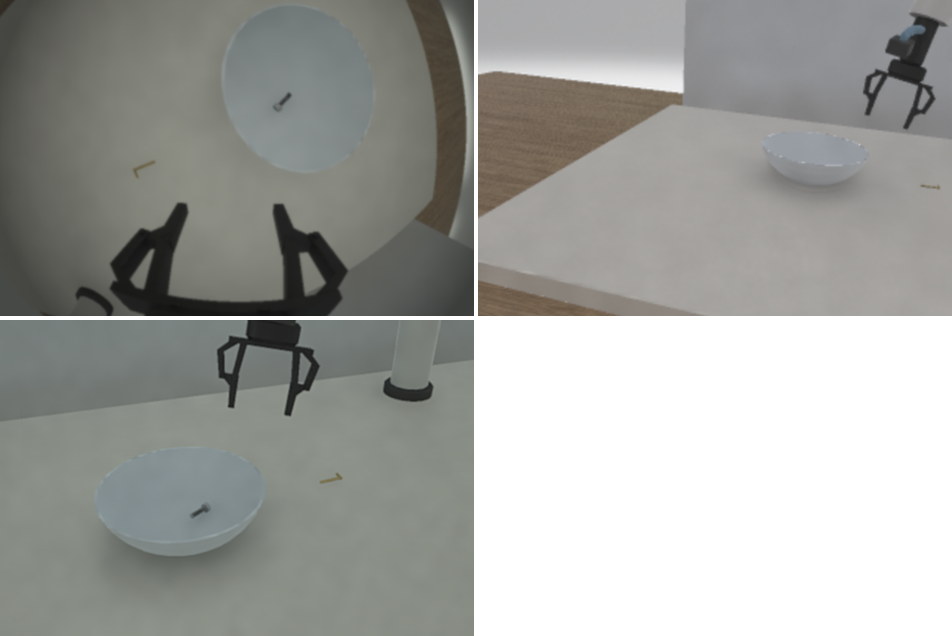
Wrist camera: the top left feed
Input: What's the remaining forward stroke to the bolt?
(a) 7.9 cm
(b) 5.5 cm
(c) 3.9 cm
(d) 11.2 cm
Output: (d) 11.2 cm
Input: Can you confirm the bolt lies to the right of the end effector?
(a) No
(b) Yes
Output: (b) Yes
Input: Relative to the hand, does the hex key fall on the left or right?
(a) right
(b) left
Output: (b) left
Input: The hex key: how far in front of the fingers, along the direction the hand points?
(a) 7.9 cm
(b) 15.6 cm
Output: (a) 7.9 cm
